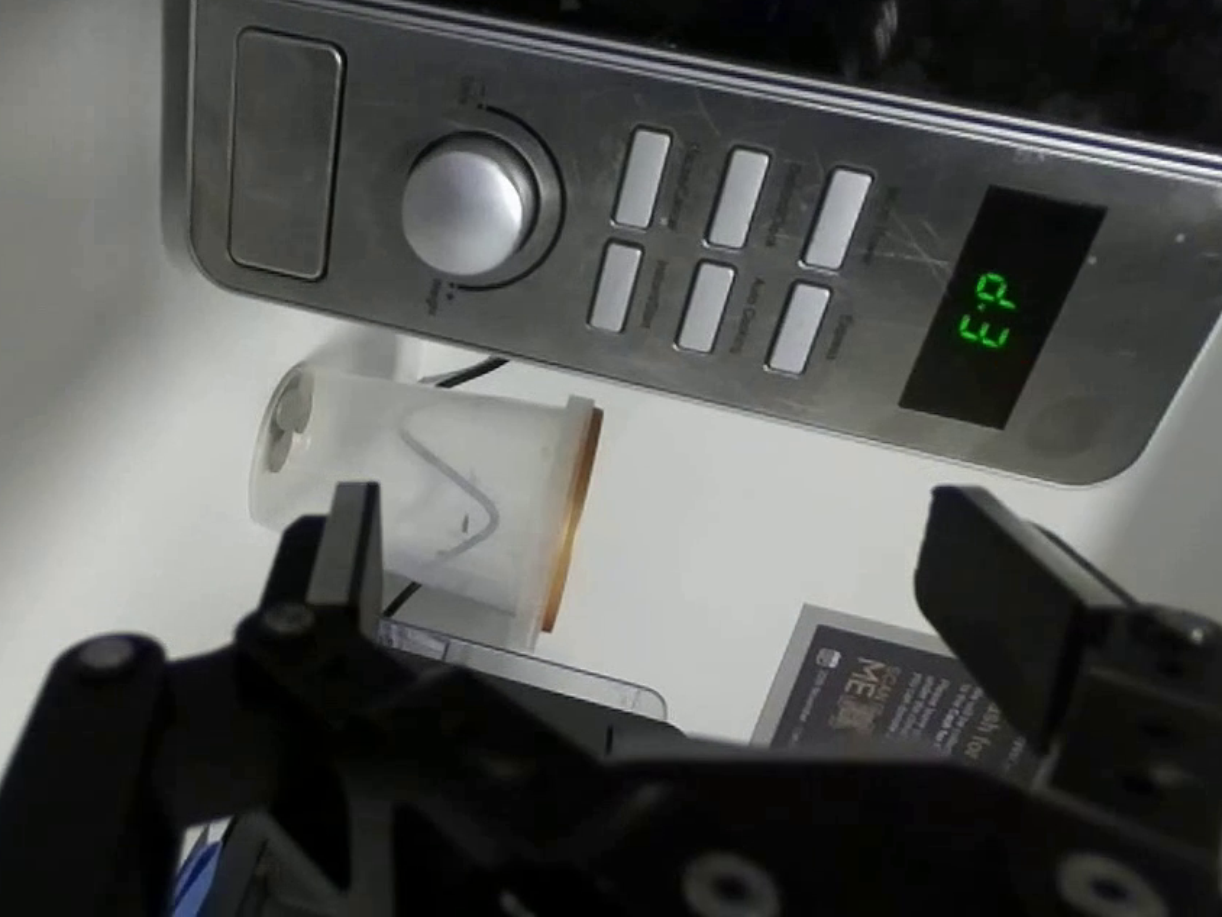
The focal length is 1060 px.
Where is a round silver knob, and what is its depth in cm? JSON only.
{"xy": [471, 206], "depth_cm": 23.2}
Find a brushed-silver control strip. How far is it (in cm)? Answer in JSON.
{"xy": [552, 310], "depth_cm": 24.9}
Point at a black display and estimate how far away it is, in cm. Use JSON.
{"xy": [1002, 307], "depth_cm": 22.6}
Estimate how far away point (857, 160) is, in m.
0.219
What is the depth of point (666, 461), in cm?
71.1
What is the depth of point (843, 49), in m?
0.212
